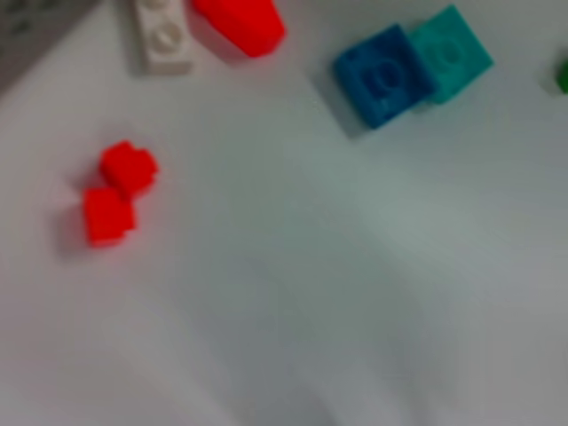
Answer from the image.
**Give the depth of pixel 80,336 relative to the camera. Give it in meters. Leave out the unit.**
0.166

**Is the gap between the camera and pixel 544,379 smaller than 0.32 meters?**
Yes.

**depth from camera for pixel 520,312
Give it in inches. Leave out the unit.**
9.0

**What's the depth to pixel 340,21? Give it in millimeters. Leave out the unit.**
224

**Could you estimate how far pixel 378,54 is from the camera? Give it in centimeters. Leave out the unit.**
21.8

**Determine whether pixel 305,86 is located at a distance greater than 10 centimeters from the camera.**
Yes.

